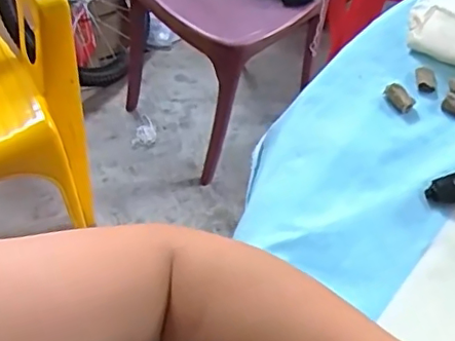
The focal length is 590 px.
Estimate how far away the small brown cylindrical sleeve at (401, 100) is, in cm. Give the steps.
Endpoints: (387, 85), (409, 111)
Actual size: about 3.0 cm
Apparent size = sqrt((409 - 387)^2 + (111 - 85)^2) = 34 px
Depth = focal length * actual size / apparent size = 590 * 3.0 / 34 = 52.1 cm
